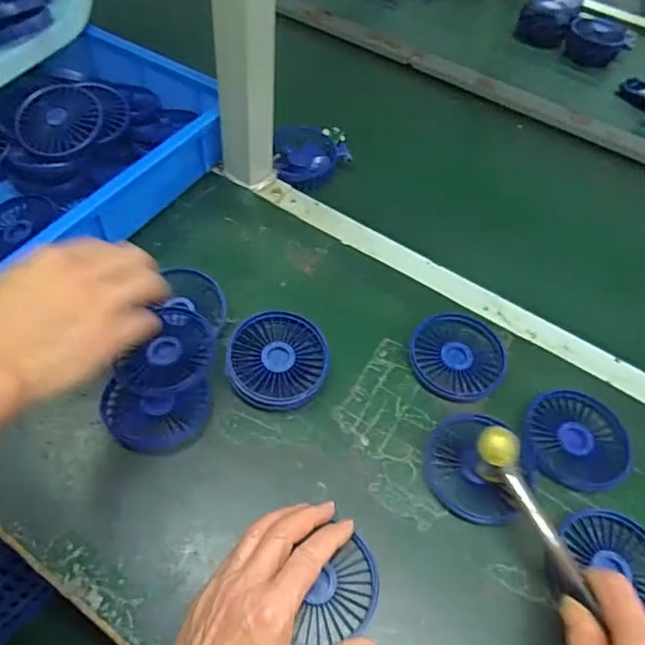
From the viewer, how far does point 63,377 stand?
31.6cm

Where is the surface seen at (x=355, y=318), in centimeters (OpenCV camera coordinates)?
(3.3, -0.4, 51.5)

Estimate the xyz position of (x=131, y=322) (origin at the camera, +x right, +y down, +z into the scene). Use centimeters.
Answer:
(-13.0, 0.0, 35.9)

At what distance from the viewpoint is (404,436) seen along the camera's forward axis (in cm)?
45.3

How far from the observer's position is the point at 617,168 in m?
0.787

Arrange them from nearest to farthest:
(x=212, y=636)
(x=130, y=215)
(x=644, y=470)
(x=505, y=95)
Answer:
(x=212, y=636), (x=644, y=470), (x=130, y=215), (x=505, y=95)

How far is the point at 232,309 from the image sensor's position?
50.8 cm

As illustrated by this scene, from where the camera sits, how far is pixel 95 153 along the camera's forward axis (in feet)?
1.882

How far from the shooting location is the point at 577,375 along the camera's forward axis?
19.70 inches

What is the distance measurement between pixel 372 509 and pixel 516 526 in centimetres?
11.3

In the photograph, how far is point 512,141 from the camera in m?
0.845

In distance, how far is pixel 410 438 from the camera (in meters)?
0.451

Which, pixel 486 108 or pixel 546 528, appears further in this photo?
pixel 486 108

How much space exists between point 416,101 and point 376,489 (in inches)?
25.45

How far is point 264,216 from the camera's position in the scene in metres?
0.590

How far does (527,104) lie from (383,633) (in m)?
0.743

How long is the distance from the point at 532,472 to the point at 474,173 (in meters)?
0.594

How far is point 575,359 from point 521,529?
0.179 m

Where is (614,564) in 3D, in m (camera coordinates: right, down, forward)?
(0.218, 0.180, 0.395)

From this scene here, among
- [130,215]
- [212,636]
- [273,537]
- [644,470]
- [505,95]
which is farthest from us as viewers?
[505,95]

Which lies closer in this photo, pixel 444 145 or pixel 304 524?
pixel 304 524

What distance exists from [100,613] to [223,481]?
120 mm

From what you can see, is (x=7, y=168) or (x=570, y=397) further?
(x=7, y=168)
